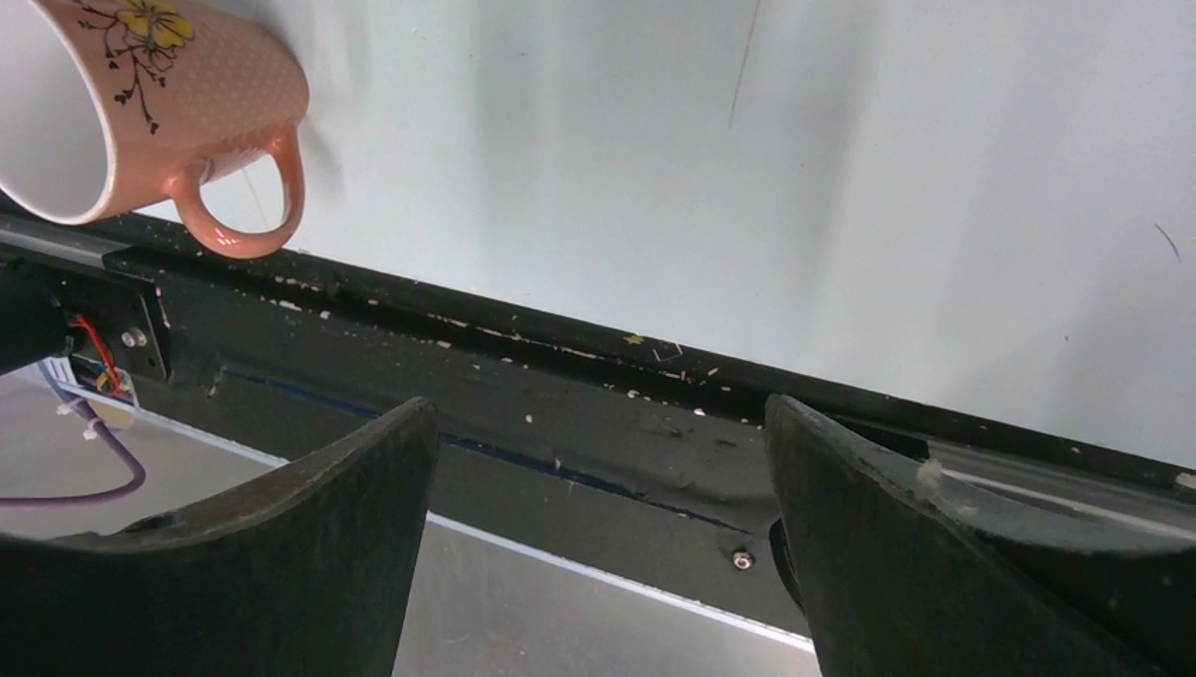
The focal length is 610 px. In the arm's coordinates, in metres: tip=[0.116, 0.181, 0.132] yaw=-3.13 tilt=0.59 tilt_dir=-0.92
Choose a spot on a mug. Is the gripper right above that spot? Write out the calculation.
Mug: pixel (155, 88)
Where the gripper would land: (712, 270)
Error right in the image ≈ -0.177 m
Error up in the image ≈ 0.071 m
Image right, in the arm's axes = (cos(yaw), sin(yaw)) = (cos(-3.13), sin(-3.13)) = (-1.000, -0.012)
Image up, in the arm's axes = (-sin(yaw), cos(yaw)) = (0.012, -1.000)
Move = error right × image right + error up × image up = -0.177 × (-1.000, -0.012) + 0.071 × (0.012, -1.000) = (0.178, -0.069) m
New position = tip + move = (0.116, 0.181) + (0.178, -0.069) = (0.294, 0.112) m
Length of the move = √(0.178² + (-0.069)²) = 0.191 m
Lined up (within 0.02 m)? 0.191 ≥ 0.02, so no
